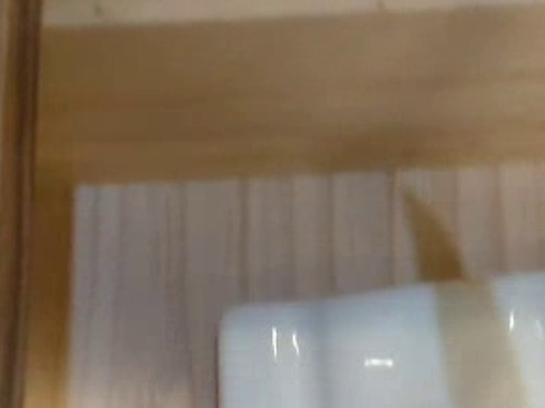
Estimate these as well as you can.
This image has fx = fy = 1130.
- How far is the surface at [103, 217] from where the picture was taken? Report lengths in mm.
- 317 millimetres.
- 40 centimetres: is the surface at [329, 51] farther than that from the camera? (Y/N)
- N.
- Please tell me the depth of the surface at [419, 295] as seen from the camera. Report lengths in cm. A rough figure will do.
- 28 centimetres.
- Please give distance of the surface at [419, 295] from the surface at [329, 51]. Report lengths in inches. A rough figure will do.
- 3 inches.
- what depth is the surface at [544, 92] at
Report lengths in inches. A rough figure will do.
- 10 inches.
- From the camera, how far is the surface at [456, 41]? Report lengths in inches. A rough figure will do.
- 9 inches.
